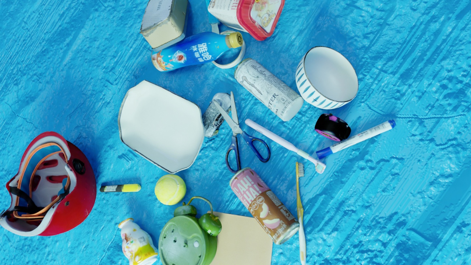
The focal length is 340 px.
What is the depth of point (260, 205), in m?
0.60
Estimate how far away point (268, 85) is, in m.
0.65
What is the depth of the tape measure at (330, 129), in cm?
61.2
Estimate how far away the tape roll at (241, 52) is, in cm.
75.5
